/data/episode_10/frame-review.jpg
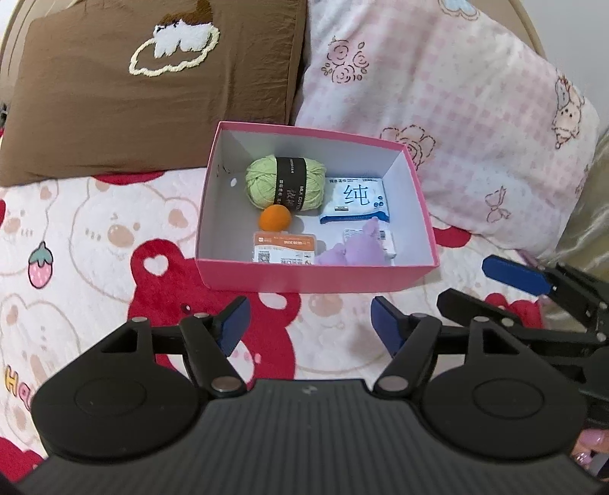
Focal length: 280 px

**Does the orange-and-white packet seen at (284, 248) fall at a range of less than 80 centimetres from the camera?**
yes

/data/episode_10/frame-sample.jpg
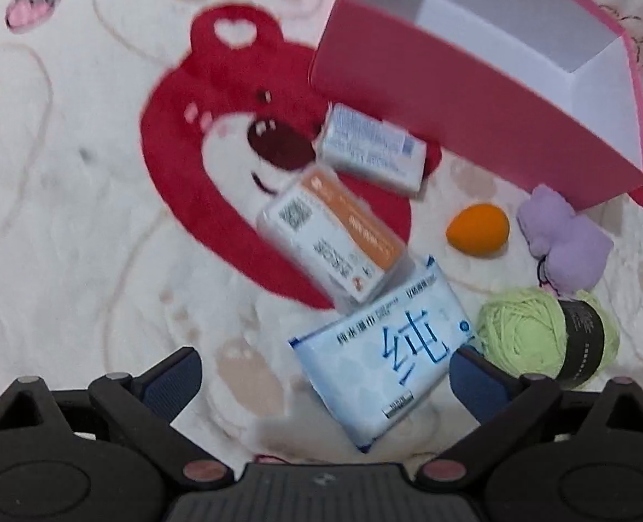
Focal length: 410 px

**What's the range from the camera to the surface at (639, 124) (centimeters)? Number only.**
26.8

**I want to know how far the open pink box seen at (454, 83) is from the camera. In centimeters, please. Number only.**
24.9

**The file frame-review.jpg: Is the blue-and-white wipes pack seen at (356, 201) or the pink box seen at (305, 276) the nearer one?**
pink box

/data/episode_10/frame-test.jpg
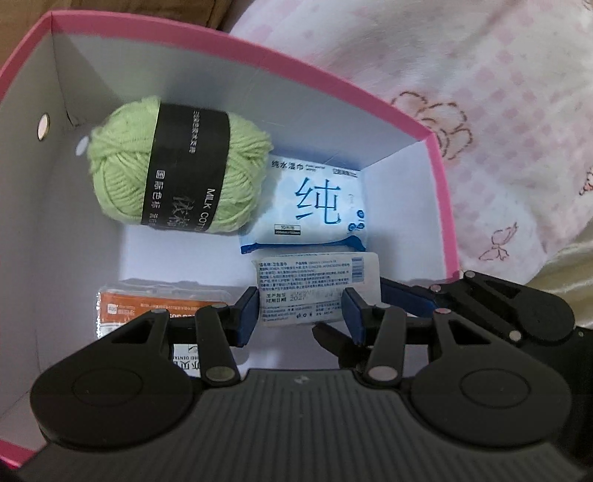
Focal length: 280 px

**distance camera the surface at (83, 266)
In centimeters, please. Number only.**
14.1

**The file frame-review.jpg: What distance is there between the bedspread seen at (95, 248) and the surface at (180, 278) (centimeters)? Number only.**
15.0

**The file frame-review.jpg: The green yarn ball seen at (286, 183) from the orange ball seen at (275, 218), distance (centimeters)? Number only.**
4.9

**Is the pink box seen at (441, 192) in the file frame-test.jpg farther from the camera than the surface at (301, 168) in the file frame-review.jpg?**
no

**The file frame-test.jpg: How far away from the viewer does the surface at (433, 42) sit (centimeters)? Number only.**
14.9

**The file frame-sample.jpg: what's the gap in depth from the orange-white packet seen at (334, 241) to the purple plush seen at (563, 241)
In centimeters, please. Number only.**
5.2

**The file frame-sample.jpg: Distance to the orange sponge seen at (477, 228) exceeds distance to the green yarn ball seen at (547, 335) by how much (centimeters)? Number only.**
5.4

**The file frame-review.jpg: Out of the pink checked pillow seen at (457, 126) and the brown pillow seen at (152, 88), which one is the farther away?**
pink checked pillow

